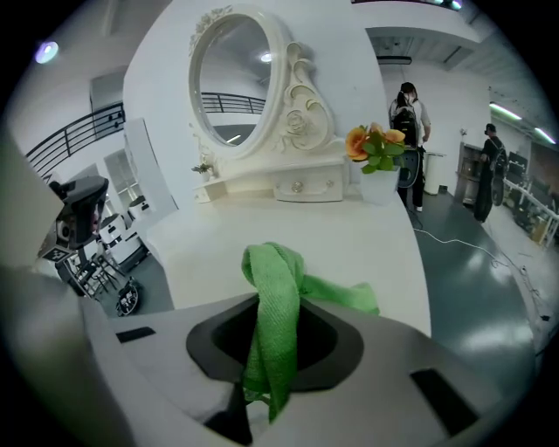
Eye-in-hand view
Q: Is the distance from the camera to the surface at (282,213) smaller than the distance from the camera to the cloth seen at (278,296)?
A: No
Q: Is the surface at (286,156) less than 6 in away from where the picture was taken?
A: No
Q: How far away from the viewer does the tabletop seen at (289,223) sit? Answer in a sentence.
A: The camera is separated from the tabletop seen at (289,223) by 9.2 in.
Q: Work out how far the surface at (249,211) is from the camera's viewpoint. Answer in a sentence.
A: The estimated depth of the surface at (249,211) from the camera is 12.9 in.
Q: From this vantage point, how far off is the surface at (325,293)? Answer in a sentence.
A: From where the picture was taken, the surface at (325,293) is about 4.2 in away.
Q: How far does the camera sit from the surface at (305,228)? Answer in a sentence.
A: The surface at (305,228) sits 8.3 in from the camera.
